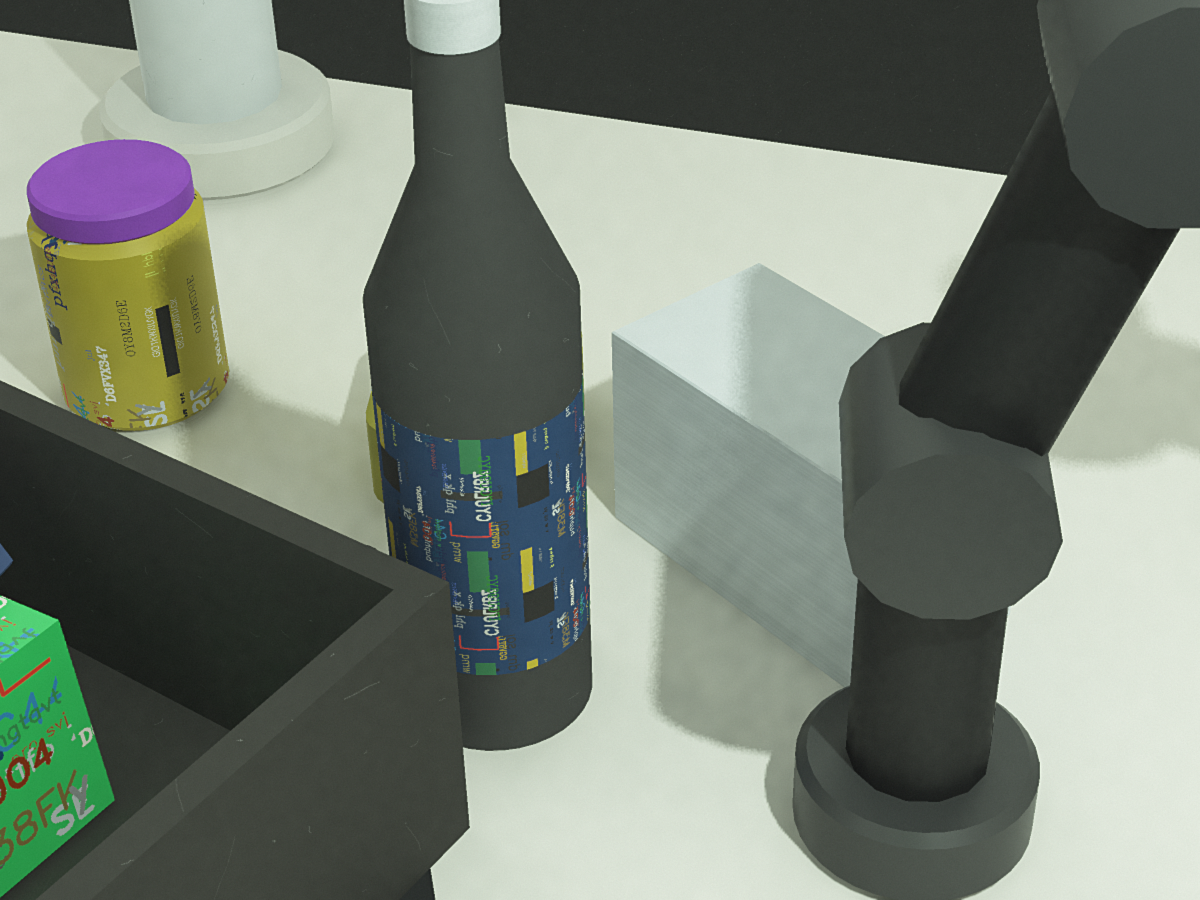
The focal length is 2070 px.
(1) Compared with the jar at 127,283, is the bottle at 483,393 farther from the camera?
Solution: No
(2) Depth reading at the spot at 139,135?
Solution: 1140 millimetres
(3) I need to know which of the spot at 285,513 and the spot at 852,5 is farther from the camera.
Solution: The spot at 852,5
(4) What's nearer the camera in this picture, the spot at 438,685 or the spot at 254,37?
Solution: The spot at 438,685
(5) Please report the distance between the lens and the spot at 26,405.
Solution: 788 millimetres
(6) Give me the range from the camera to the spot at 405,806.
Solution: 725 millimetres
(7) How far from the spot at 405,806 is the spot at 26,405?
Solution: 216 millimetres
